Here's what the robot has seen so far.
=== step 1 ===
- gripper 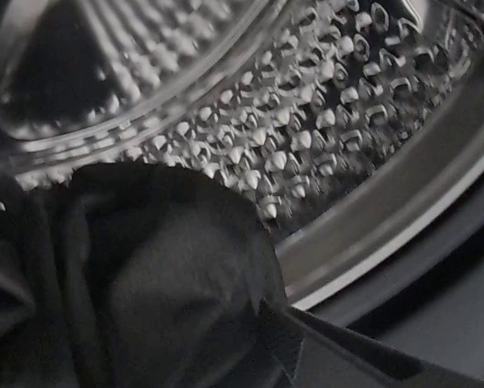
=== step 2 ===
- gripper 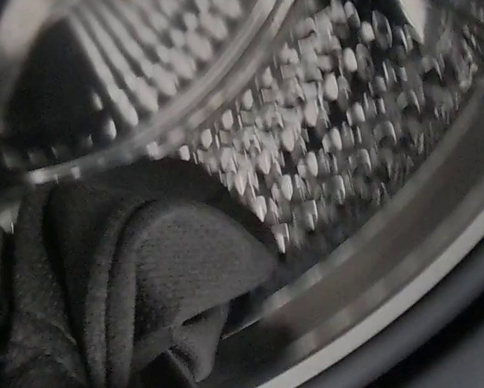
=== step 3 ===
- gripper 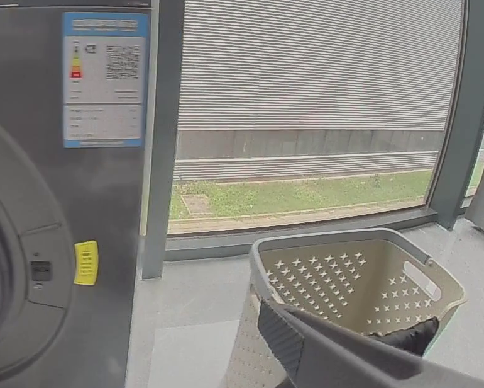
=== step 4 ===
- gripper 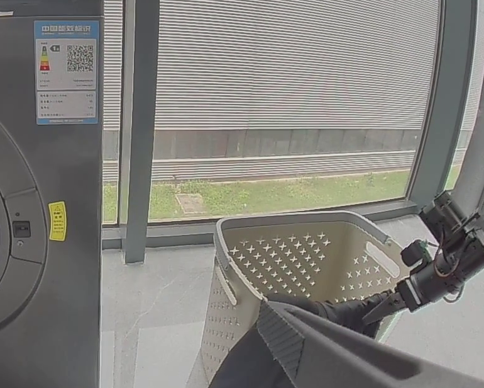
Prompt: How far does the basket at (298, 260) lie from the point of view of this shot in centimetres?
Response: 83.6 cm

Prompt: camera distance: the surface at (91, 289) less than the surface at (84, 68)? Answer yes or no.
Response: no

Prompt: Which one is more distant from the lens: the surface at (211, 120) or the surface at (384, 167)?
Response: the surface at (384, 167)

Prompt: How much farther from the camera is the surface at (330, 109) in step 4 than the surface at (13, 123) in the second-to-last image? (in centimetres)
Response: 113.6 cm

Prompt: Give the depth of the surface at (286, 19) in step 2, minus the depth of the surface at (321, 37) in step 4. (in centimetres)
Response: -90.7 cm

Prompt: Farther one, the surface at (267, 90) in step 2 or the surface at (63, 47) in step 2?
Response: the surface at (267, 90) in step 2

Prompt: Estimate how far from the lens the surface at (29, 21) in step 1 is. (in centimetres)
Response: 15.8 cm

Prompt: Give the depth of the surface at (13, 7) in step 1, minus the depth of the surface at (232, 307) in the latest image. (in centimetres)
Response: -44.7 cm

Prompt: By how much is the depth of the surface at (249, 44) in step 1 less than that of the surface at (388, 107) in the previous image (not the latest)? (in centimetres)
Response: 106.0 cm

